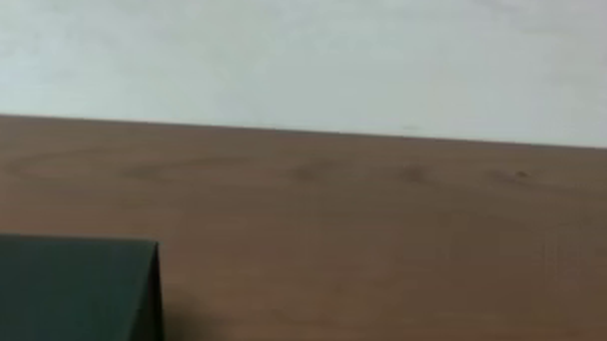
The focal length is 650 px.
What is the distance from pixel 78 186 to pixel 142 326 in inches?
10.56

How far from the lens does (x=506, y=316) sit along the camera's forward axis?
389mm

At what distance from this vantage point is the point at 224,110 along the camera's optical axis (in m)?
0.606

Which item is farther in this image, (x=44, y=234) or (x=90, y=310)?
(x=44, y=234)

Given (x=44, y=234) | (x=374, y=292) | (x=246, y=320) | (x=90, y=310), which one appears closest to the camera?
(x=90, y=310)

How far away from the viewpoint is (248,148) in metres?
0.577

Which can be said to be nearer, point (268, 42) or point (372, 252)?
point (372, 252)

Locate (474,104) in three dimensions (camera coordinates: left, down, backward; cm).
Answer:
(-15.5, -5.9, -60.5)

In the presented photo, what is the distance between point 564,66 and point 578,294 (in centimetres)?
25.0

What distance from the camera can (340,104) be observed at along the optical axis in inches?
23.77

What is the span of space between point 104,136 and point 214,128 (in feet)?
0.329

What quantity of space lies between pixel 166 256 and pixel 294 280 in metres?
0.086

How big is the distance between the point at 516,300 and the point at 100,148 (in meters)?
0.358

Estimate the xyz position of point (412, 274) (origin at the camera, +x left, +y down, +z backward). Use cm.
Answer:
(-7.0, 6.8, -42.1)

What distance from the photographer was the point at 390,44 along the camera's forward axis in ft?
1.902

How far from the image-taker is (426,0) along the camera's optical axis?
564mm

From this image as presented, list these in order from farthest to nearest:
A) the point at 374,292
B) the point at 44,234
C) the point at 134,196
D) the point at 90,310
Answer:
the point at 134,196, the point at 44,234, the point at 374,292, the point at 90,310

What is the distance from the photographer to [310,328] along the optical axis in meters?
0.366

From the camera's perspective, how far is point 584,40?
58.1cm

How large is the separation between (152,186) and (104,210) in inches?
1.88

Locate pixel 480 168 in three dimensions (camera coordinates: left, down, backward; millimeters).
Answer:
(-152, -1, -570)

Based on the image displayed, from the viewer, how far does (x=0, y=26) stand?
0.572m

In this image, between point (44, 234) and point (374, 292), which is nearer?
point (374, 292)
